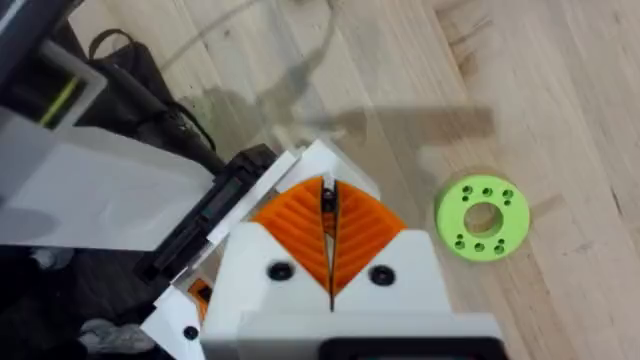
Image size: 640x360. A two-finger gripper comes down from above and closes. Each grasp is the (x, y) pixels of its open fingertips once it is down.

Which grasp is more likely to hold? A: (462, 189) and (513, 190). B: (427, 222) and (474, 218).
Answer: B

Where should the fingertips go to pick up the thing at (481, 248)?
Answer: [[476, 211], [523, 250]]

